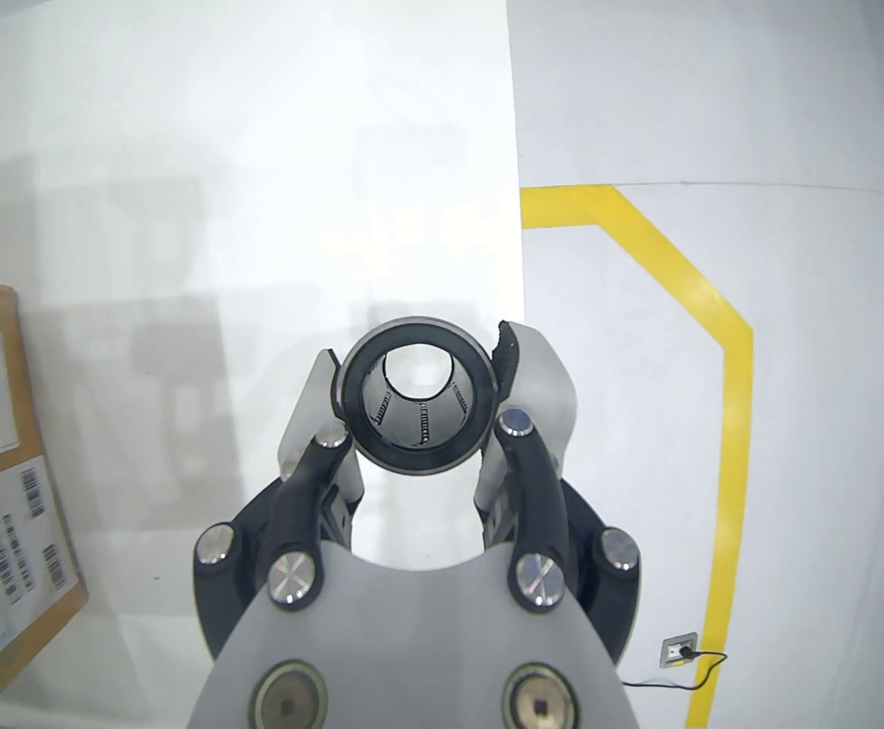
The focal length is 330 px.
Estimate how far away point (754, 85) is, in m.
0.759
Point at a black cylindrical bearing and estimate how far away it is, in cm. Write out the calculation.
Pixel: (418, 451)
Opposite edges: (377, 327), (460, 462)
Size in pixels = √((460 − 377)² + (462 − 327)²) = 158 px
Physical size ≈ 5.1 cm
Depth = focal length × physical size ÷ size in pixels = 330 × 5.1 ÷ 158 = 10.7 cm
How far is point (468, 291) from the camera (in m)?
0.206
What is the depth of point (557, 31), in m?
0.725
